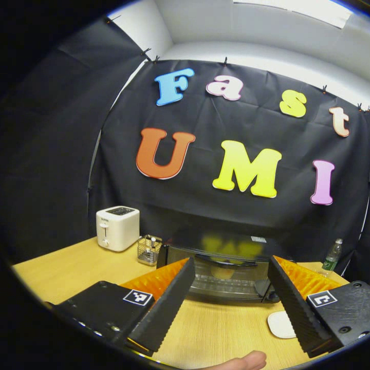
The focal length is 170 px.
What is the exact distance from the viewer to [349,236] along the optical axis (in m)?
0.516

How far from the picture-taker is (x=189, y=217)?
29.70 inches

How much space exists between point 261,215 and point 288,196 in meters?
0.175

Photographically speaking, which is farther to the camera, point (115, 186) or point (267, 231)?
point (115, 186)

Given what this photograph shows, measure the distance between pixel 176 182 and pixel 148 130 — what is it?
0.356 metres

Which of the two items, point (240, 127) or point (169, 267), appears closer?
point (169, 267)

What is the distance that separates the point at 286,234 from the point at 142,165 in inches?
32.11

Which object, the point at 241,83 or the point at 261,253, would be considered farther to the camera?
the point at 241,83

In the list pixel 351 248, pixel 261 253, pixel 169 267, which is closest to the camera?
pixel 169 267

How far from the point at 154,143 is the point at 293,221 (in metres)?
0.829

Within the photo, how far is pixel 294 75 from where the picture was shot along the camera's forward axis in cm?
74.9

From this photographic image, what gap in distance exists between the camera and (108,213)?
53.9 cm

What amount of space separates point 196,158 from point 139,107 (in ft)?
1.678

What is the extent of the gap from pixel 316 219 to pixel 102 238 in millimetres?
971

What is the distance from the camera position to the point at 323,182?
61.4 centimetres

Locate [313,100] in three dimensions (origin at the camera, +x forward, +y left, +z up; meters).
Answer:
(0.667, -0.751, 0.642)

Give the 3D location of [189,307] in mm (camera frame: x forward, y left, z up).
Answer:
(298, 21, -338)

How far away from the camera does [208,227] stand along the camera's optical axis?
73.1 cm

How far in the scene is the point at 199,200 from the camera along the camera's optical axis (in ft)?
2.468

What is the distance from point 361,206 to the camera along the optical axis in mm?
501

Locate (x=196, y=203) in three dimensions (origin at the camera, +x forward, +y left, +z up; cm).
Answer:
(75.3, -5.2, -9.5)

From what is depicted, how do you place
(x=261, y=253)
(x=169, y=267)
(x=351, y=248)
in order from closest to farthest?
1. (x=169, y=267)
2. (x=261, y=253)
3. (x=351, y=248)

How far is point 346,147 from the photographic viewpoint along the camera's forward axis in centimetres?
57.8
